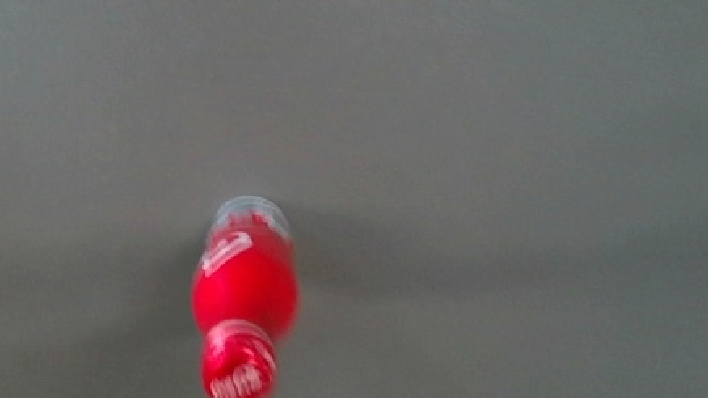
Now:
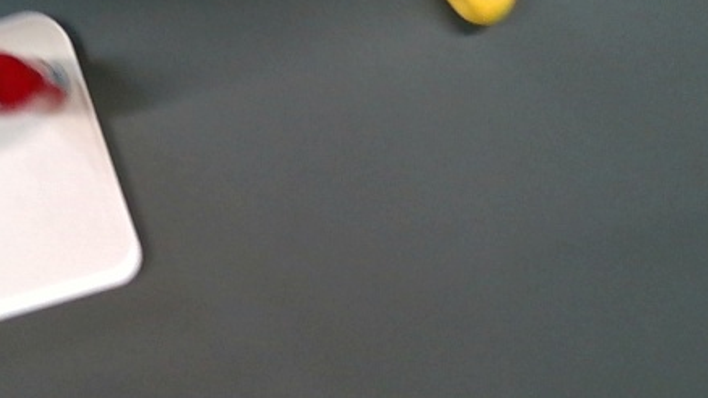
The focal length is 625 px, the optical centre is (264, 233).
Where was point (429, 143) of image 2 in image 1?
[396, 24]
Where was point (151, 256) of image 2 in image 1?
out of view
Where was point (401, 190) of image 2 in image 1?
[344, 105]
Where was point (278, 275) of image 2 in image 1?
[135, 238]
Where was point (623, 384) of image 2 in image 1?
out of view
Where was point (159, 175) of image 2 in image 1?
out of view
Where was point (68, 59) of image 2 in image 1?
out of view
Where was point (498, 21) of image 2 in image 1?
out of view
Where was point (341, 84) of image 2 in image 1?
out of view
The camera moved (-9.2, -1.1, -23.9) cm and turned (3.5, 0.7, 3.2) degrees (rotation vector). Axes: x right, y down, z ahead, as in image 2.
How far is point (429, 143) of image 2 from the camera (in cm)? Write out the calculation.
Match in image 1: (396, 24)
Lens distortion: small
Corrected for the turn = (396, 24) rotated by (-3.5, -0.7, -3.2) degrees = (375, 59)
Disparity in y = 59 - 143 = -84 px
Pixels from centre = 59 - 233 = -174 px
Depth = (focal length * move down - pixels from centre * move ahead) / disparity = (625 * (-1.1) - (-174) * (-23.9)) / (-84) = (-687.5 - 4158.6) / (-84) = -4846.1 / (-84) = 57.7 cm
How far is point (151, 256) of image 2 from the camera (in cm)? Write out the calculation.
Match in image 1: out of view, so can't triangulate
Estimated depth ~ 59.3 cm
